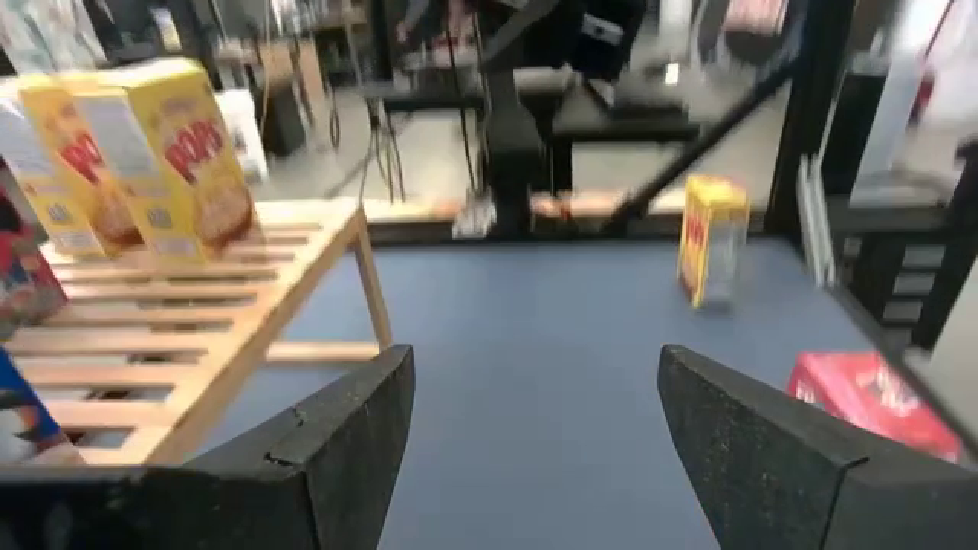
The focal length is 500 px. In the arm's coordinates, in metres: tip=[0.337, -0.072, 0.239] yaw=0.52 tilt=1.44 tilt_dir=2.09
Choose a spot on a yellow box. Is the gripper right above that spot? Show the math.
Yellow box: pixel (49, 147)
Spot straight below the gripper: below the picture
Gap right in the picture ≈ -0.306 m
Gap up in the picture ≈ 0.241 m
Picture right, in the arm's axes = (cos(yaw), sin(yaw)) = (cos(0.52), sin(0.52)) = (0.868, 0.497)
Picture up, in the arm's axes = (-sin(yaw), cos(yaw)) = (-0.497, 0.868)
Move = gap right × picture right + gap up × picture up = -0.306 × (0.868, 0.497) + 0.241 × (-0.497, 0.868) = (-0.385, 0.057) m
Target = tip + move = (0.337, -0.072) + (-0.385, 0.057) = (-0.048, -0.015) m
Distance to move = √((-0.385)² + 0.057²) = 0.389 m
Lined up (within 0.02 m)? 0.389 ≥ 0.02, so no
